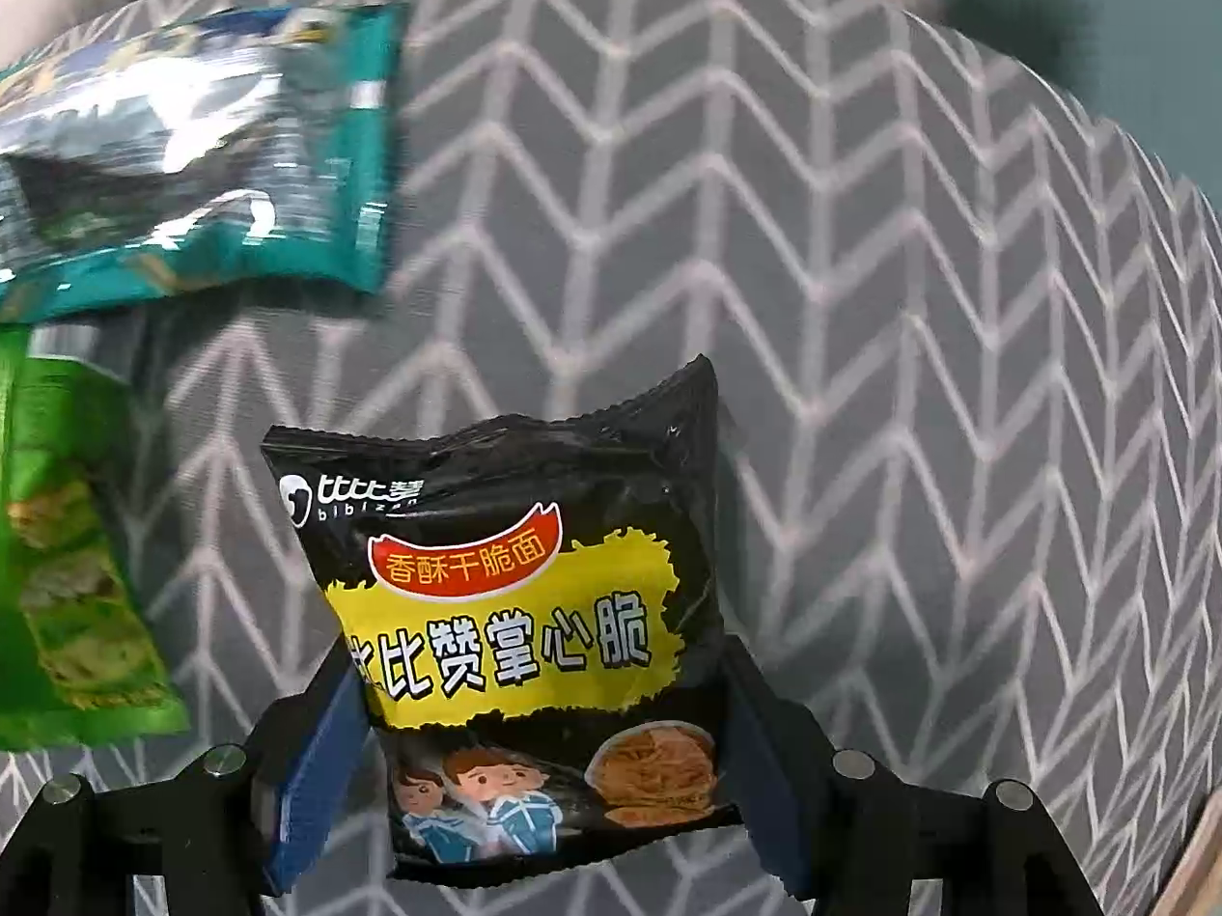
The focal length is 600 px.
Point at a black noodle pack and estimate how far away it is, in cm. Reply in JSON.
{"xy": [517, 578], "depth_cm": 9.6}
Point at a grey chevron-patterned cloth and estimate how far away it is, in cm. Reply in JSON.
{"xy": [989, 347], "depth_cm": 11.0}
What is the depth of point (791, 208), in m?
0.113
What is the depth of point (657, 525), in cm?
9.7
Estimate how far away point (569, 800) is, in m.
0.100
